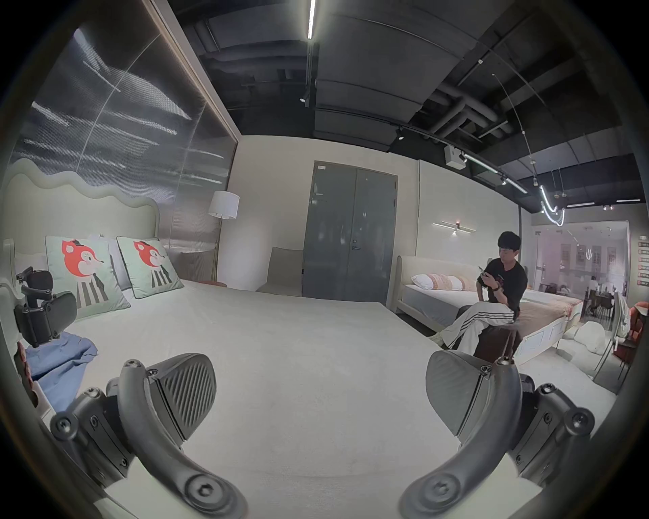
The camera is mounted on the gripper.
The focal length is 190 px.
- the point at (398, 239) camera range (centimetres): 306
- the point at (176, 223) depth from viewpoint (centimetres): 164
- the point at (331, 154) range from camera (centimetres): 289
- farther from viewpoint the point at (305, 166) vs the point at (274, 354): point at (305, 166)
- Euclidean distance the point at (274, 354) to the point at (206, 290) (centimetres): 88
